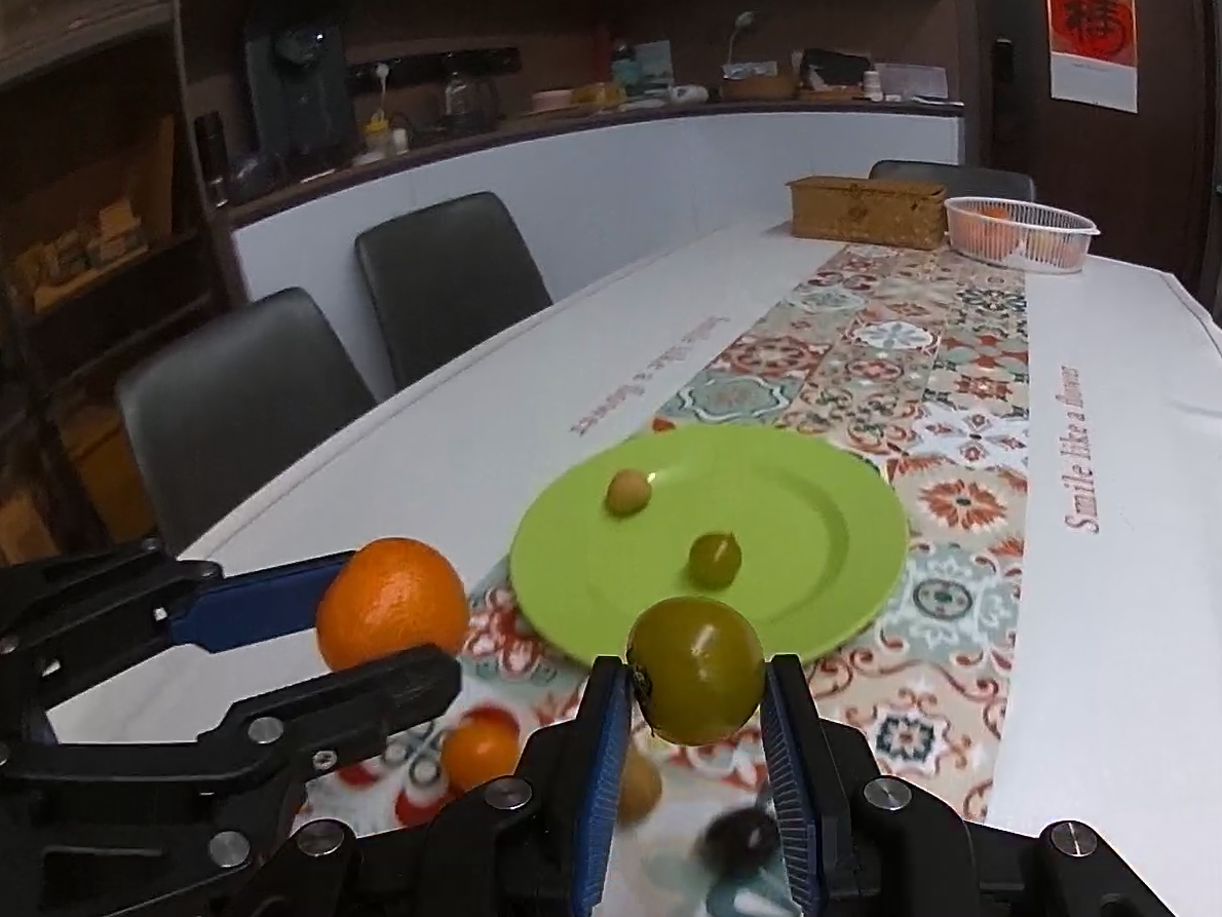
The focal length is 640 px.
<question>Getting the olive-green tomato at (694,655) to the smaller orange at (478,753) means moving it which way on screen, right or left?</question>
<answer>left</answer>
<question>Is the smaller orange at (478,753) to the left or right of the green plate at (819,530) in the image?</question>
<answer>left</answer>
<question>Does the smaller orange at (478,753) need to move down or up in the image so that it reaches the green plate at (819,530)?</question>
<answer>up</answer>
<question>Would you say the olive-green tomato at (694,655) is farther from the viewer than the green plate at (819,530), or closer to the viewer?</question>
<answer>closer</answer>
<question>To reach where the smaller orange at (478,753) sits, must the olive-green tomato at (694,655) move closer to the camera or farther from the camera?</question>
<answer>farther</answer>
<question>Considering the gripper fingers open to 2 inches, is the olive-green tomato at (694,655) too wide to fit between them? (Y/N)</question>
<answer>N</answer>
